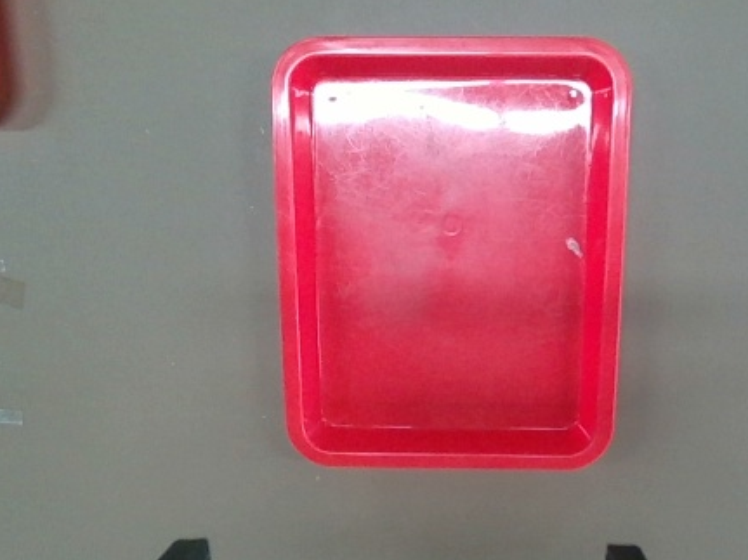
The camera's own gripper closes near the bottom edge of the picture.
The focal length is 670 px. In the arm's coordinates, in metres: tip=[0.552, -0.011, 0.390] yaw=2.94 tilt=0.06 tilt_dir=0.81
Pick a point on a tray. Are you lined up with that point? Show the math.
Tray: pixel (453, 49)
Where the gripper would land: (455, 309)
Gap right in the image ≈ 0.002 m
Gap up in the image ≈ 0.196 m
Image right, in the arm's axes = (cos(yaw), sin(yaw)) = (cos(2.94), sin(2.94)) = (-0.980, 0.200)
Image up, in the arm's axes = (-sin(yaw), cos(yaw)) = (-0.200, -0.980)
Move = gap right · image right + gap up · image up = 0.002 · (-0.980, 0.200) + 0.196 · (-0.200, -0.980) = (-0.041, -0.192) m
New position = tip + move = (0.552, -0.011) + (-0.041, -0.192) = (0.511, -0.203) m
Distance to move = √((-0.041)² + (-0.192)²) = 0.196 m
Lined up (within 0.02 m)? 0.196 ≥ 0.02, so no
